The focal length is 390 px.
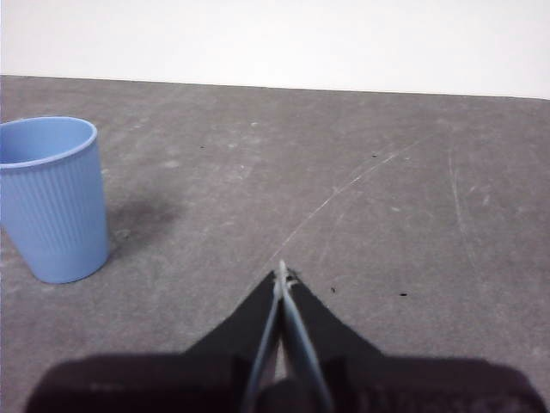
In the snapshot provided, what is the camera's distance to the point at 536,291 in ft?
0.97

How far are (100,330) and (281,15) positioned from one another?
582 mm

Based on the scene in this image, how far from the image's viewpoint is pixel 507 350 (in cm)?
25.2

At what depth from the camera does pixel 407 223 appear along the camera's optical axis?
369mm

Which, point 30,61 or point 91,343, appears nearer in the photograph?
point 91,343

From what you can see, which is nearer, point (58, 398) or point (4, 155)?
point (58, 398)

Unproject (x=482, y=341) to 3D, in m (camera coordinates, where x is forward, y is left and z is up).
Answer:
(0.259, -0.133, -0.090)

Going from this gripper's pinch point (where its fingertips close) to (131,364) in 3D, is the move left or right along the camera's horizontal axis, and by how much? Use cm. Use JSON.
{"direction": "left", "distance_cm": 2.1}

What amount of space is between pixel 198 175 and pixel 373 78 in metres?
0.42

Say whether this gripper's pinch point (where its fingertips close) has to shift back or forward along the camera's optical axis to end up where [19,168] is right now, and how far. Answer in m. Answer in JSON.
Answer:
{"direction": "forward", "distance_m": 0.094}

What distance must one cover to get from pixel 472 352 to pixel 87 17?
2.493 feet

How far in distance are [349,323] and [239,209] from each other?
0.17 meters

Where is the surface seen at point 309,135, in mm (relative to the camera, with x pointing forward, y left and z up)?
(541, -39, 98)

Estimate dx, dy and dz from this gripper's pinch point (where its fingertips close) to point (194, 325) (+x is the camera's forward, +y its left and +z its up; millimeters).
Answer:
(131, 59, -56)

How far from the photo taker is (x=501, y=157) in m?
0.49

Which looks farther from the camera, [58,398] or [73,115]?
[73,115]

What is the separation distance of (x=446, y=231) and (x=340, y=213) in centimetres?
9.8

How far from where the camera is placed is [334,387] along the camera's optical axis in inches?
2.57

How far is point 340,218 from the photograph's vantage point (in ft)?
1.23

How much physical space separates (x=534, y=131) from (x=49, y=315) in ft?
2.08

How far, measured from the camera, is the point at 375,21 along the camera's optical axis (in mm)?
653

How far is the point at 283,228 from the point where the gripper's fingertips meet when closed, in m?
0.23

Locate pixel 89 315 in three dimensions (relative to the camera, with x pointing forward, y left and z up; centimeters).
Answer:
(26.9, 13.3, -7.6)

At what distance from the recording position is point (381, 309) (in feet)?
0.92

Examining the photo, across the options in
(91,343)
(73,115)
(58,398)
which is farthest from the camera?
(73,115)

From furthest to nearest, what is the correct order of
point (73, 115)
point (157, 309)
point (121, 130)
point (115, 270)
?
point (73, 115) → point (121, 130) → point (115, 270) → point (157, 309)

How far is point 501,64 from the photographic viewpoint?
2.200 feet
